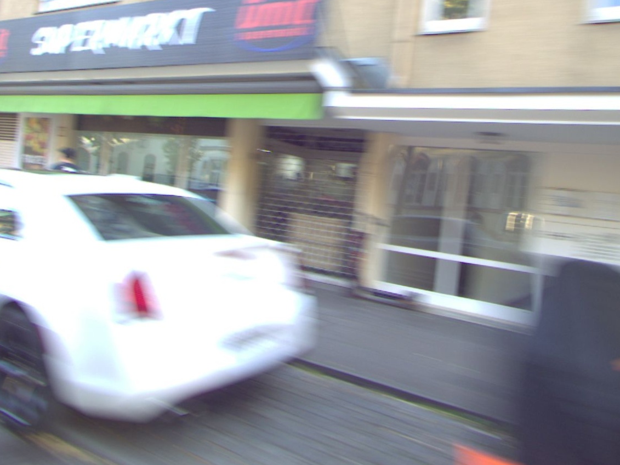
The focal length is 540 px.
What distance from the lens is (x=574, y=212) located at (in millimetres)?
6410

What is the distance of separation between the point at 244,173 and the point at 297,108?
7.14ft

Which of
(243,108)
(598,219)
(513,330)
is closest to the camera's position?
(598,219)

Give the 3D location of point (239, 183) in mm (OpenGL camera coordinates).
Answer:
(-1177, 797, -9145)

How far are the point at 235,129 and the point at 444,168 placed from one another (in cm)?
357

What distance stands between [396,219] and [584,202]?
2.76 metres

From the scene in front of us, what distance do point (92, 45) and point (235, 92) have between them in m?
3.16

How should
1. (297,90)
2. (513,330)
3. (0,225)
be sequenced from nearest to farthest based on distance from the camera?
(0,225) → (513,330) → (297,90)

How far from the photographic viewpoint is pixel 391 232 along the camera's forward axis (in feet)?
26.9

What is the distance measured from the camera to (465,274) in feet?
37.7

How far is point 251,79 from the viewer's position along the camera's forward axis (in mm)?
7802

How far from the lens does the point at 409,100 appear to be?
617cm

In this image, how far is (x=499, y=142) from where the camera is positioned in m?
6.83

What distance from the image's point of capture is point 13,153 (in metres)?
13.7

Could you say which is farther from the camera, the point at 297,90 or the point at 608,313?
the point at 297,90

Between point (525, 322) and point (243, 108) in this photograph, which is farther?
point (243, 108)

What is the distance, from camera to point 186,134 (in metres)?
10.0

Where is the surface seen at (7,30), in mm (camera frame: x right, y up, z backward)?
(-5910, 3820, -10753)

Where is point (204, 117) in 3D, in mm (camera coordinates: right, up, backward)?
(-1590, 1679, -8203)

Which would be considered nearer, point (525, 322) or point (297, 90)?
point (525, 322)

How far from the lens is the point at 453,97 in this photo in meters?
5.87

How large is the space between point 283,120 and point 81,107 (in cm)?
454

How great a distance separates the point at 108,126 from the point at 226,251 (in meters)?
8.92
